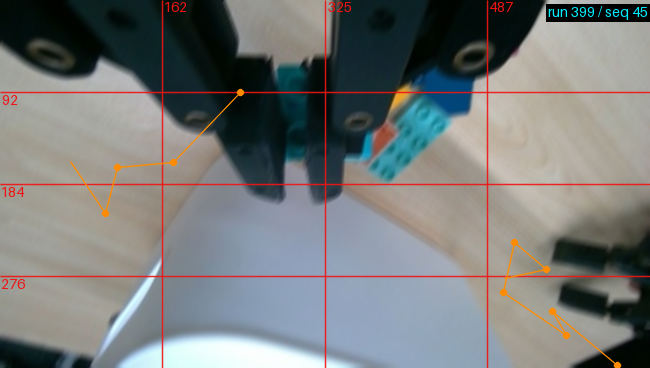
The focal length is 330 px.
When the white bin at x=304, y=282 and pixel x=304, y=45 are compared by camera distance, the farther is pixel x=304, y=45.
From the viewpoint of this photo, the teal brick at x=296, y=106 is 10 cm away.
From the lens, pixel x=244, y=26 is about 19 cm away.
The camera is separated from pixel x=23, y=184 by 24 cm.
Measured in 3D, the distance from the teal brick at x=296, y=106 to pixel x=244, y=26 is 12 cm.
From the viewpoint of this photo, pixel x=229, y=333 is 11 cm away.
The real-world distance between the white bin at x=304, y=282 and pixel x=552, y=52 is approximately 21 cm.
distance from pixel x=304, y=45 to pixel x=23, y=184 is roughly 22 cm
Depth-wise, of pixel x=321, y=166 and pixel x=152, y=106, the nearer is pixel x=321, y=166.
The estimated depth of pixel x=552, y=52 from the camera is 21 cm.
